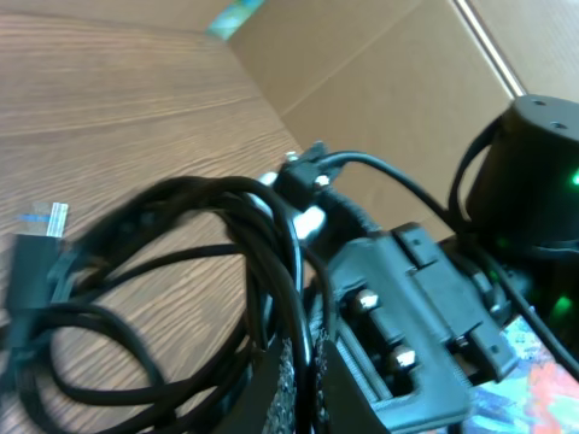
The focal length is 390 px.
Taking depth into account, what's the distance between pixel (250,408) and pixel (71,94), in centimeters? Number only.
53.0

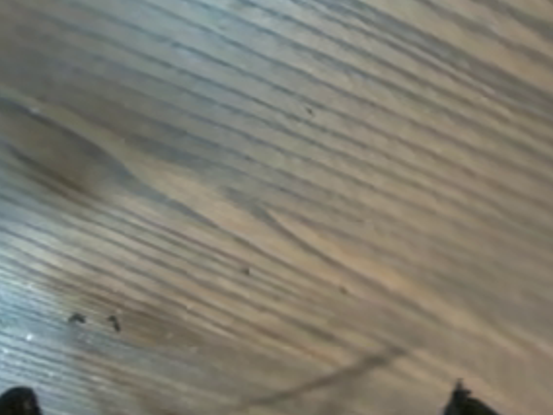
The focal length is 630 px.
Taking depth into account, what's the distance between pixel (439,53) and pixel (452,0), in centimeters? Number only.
1.9

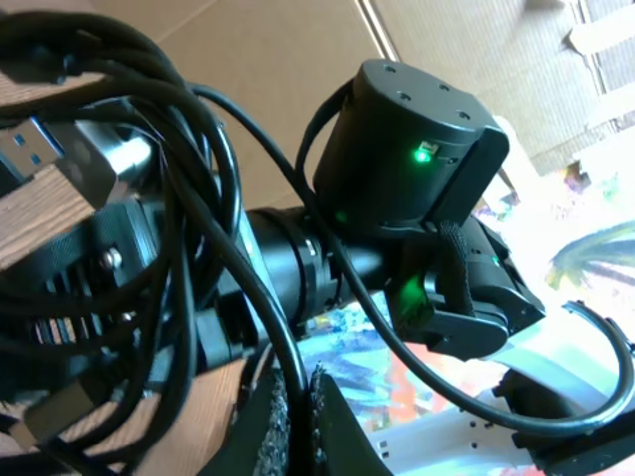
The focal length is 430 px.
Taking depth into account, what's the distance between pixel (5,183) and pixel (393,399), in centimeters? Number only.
118.1

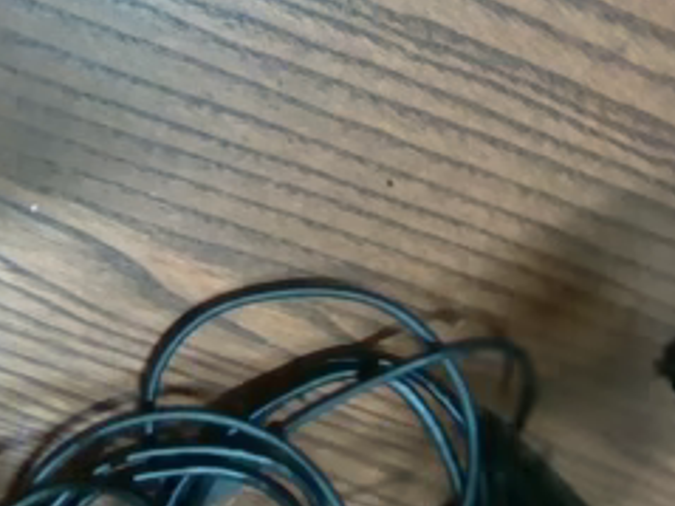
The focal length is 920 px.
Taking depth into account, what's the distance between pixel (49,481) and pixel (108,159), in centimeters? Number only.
9.3

